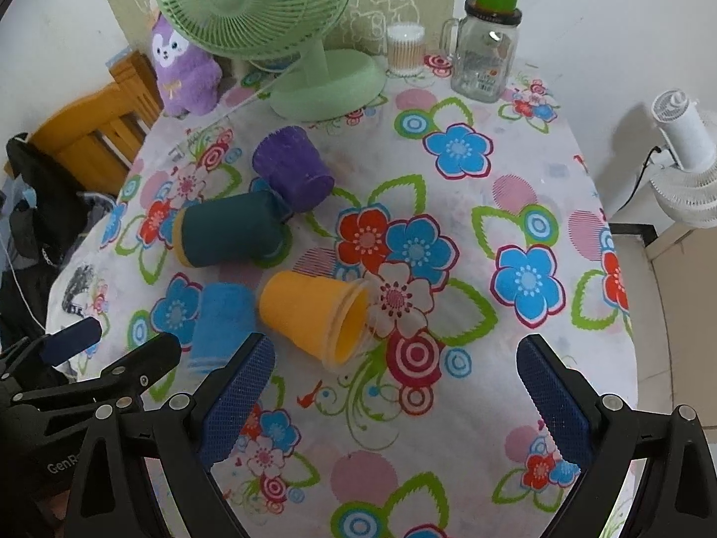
the orange cup span across (meters) ... 0.06
